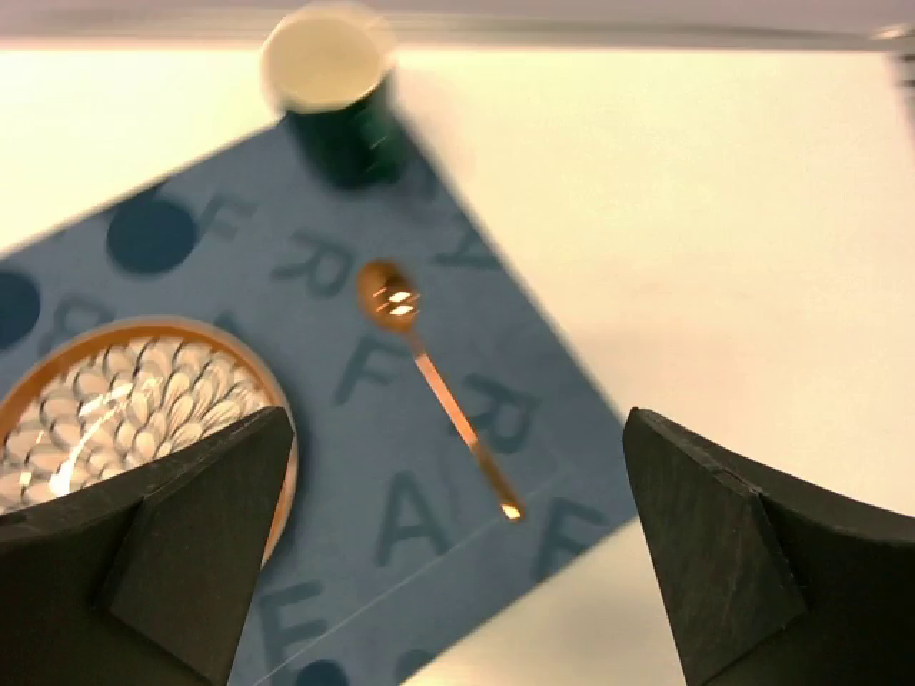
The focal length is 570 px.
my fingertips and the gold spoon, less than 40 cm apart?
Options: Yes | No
Yes
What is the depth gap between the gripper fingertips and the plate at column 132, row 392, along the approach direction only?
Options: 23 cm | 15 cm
15 cm
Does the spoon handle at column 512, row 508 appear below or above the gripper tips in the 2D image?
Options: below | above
below
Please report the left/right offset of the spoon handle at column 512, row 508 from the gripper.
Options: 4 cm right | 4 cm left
4 cm right
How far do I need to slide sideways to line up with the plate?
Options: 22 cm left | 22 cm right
22 cm left
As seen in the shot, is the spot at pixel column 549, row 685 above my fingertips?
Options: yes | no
no
